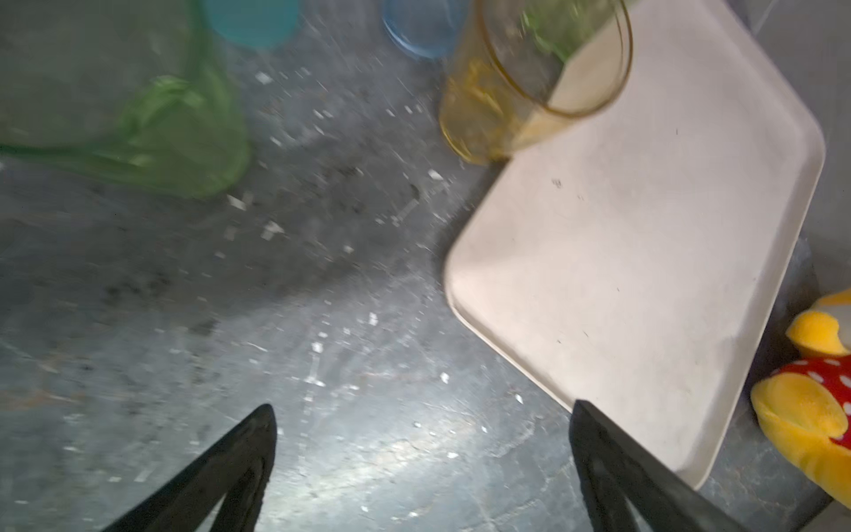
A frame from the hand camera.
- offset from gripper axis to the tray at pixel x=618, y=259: right 0.160 m, down 0.026 m
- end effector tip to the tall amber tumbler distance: 0.259 m
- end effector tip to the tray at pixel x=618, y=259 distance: 0.224 m
